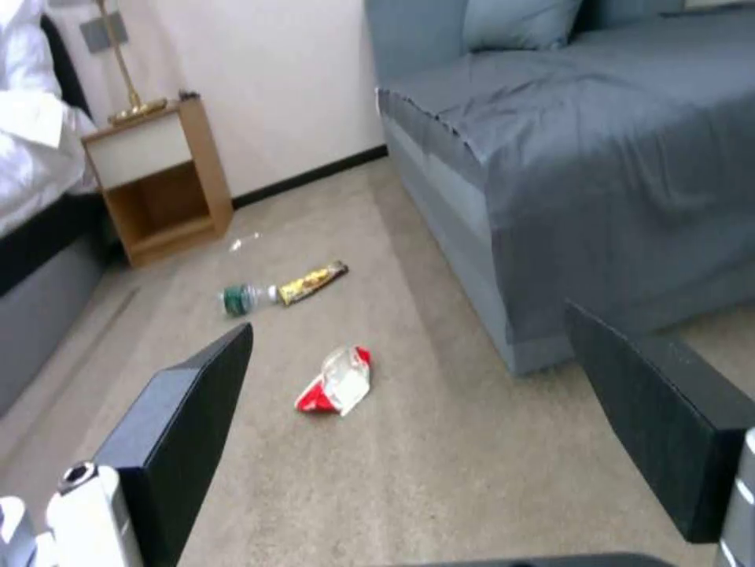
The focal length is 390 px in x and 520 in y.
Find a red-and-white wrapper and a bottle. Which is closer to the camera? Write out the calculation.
Red-and-white wrapper: at (339, 387), depth ≈ 73.7 cm
Bottle: at (240, 300), depth ≈ 109.4 cm
Depths: 73.7 < 109.4
Answer: red-and-white wrapper
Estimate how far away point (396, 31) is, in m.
1.701
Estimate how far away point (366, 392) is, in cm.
74.6
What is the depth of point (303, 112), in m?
1.906
